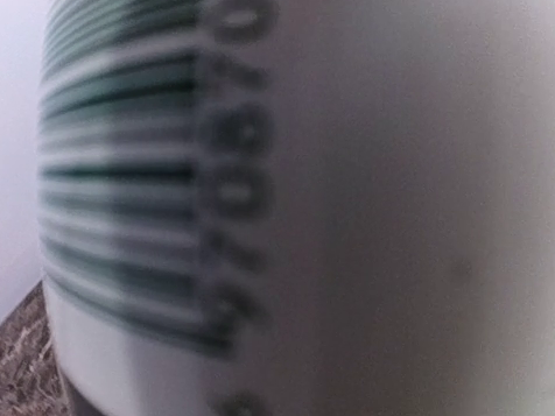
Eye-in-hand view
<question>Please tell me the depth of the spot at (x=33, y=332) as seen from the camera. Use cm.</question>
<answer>45.6 centimeters.</answer>
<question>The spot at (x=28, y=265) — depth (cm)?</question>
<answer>Roughly 53.8 centimeters from the viewpoint.</answer>
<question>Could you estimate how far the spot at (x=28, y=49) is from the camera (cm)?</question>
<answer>It's 45.7 centimeters away.</answer>
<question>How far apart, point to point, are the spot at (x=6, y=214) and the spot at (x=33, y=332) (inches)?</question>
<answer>About 6.9 inches.</answer>
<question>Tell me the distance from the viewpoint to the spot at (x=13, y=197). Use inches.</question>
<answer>About 19.7 inches from the camera.</answer>
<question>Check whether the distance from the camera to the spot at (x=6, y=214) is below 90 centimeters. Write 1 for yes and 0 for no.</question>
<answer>1</answer>
